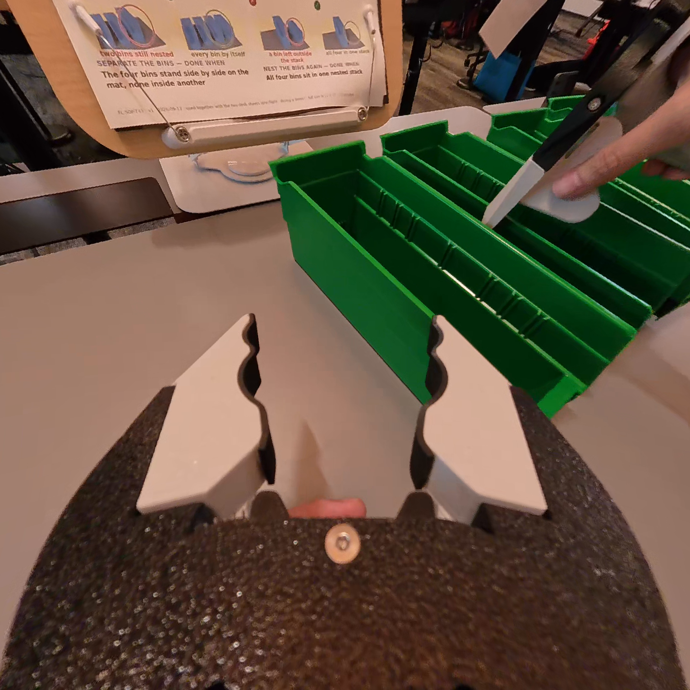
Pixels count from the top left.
what depth is pixel (x=180, y=76) at
A: 151 millimetres B: 248 millimetres C: 92 millimetres D: 408 millimetres

B

What distance is pixel (x=10, y=168) from the camera at?
A: 1953 millimetres B: 3465 millimetres C: 1101 millimetres

C

what's the real distance pixel (x=528, y=468) to pixel (x=10, y=168)
A: 1812 millimetres B: 6288 millimetres C: 11712 millimetres D: 3376 millimetres

A

Depth to pixel (x=408, y=107), please.
A: 3878 millimetres B: 7114 millimetres C: 2114 millimetres

C

quick q: pixel (x=649, y=630) farther from cam than pixel (x=340, y=32)?
A: No B: Yes

A

Given pixel (x=3, y=388) and pixel (x=528, y=468), return the one closer to the camera.
A: pixel (x=528, y=468) B: pixel (x=3, y=388)

A

Find the distance between pixel (x=408, y=107) and pixel (x=649, y=630).
A: 2761 millimetres B: 1614 millimetres

A

